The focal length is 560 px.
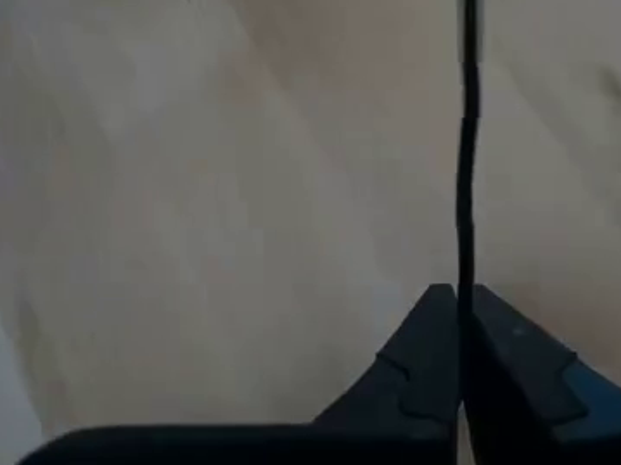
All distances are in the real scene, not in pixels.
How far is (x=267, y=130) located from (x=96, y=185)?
0.151 feet

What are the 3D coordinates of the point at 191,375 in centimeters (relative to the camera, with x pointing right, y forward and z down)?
(-2.5, 13.0, 3.1)

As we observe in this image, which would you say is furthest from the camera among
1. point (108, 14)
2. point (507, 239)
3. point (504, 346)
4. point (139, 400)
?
point (108, 14)

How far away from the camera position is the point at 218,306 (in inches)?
5.13

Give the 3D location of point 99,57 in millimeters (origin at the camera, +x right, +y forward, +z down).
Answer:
(-54, 155, -45)

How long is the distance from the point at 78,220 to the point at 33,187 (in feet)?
0.056

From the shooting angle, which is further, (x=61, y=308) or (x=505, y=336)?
(x=61, y=308)

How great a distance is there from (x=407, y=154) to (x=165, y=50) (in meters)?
0.070

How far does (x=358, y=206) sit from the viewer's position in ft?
0.401

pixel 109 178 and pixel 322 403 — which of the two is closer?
pixel 322 403

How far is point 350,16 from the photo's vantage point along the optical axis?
131 millimetres

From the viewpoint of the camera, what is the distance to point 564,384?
63 millimetres

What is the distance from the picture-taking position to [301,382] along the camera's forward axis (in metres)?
0.120

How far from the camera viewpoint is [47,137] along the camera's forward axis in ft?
0.512

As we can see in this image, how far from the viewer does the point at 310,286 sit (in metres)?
0.123

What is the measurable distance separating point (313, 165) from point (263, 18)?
4.1 cm

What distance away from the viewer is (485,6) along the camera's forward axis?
0.119 m

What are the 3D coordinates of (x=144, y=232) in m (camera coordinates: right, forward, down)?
(-0.038, 0.141, 0.000)

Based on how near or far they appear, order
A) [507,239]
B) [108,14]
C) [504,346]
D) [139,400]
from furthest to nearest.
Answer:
[108,14] > [139,400] > [507,239] > [504,346]

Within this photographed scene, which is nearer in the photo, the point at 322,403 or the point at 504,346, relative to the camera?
the point at 504,346

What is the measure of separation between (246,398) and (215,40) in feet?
0.280

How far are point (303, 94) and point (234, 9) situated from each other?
1.22 inches

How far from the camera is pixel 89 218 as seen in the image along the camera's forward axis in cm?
14.7
